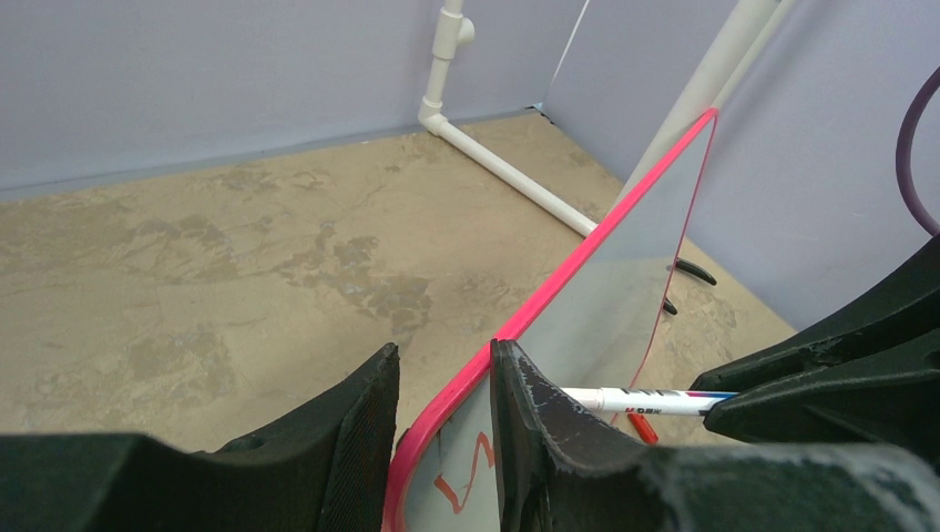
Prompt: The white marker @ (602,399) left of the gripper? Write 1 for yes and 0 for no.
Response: 0

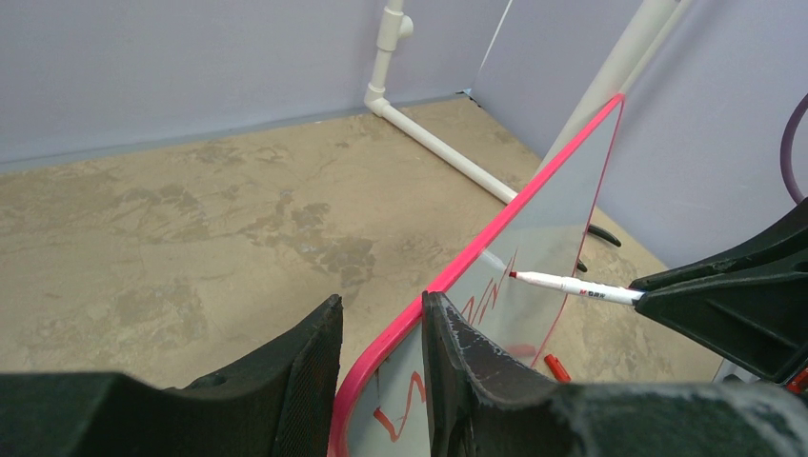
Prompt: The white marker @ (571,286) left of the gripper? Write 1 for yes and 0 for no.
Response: 0

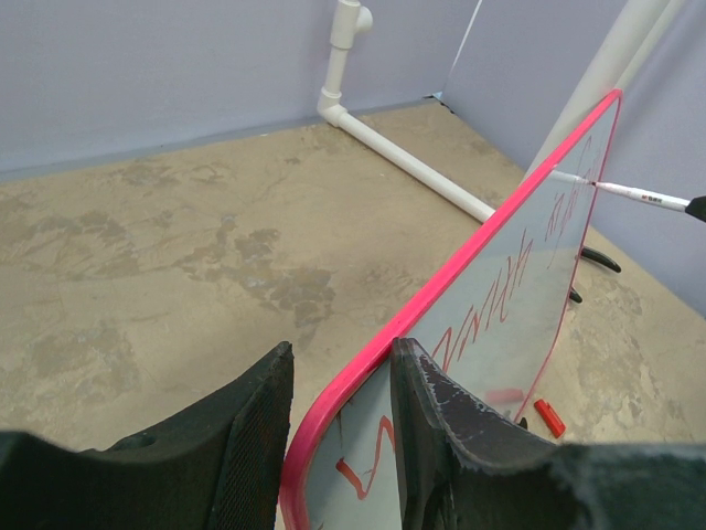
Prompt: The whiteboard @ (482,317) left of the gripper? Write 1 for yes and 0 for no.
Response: 0

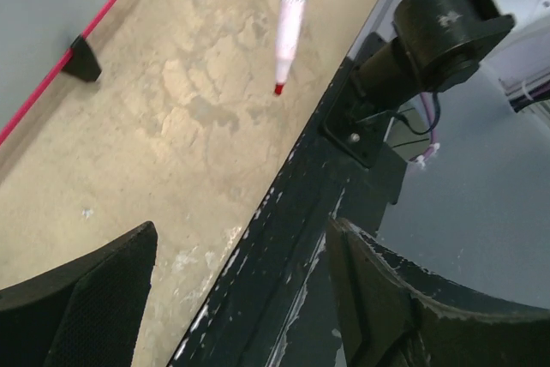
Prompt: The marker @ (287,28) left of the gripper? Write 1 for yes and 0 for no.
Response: 0

